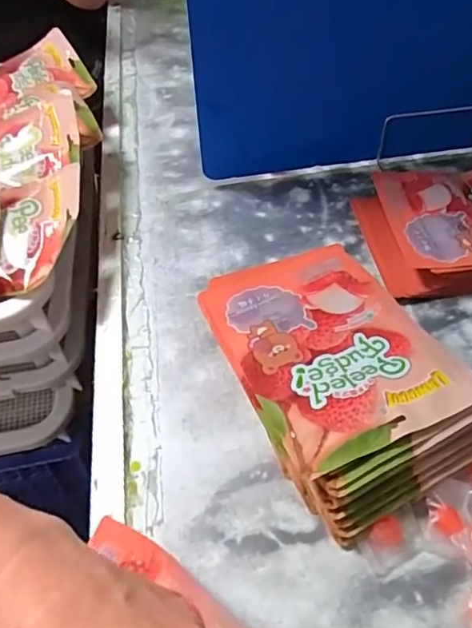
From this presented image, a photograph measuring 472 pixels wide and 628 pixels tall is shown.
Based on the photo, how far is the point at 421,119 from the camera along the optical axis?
0.64m

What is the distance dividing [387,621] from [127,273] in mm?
391

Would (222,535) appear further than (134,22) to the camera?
No

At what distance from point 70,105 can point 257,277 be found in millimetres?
315

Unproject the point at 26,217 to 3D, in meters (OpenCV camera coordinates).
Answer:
(-0.215, -0.103, 0.576)

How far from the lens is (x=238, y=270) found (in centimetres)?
57.9

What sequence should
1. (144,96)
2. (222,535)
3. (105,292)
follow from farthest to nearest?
(144,96) > (105,292) > (222,535)

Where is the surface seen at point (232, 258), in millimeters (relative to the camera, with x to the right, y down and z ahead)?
(-3, -64, 600)

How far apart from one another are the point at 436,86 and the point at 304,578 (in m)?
0.52

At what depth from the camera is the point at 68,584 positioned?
239 mm

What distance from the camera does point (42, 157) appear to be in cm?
61.8

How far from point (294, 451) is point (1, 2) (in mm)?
866

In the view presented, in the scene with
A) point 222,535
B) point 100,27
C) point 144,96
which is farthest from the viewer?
point 100,27

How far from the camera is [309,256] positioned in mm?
569

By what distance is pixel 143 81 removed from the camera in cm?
85.0

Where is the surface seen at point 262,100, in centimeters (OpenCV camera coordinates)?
(2.8, -22.8, 54.8)

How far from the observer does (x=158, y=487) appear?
1.481ft

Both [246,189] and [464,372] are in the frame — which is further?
[246,189]

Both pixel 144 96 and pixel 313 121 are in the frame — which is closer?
pixel 313 121

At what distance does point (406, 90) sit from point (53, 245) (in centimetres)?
42.2

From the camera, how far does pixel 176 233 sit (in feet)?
2.06

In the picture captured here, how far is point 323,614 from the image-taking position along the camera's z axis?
0.39 metres

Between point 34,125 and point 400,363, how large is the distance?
502 mm
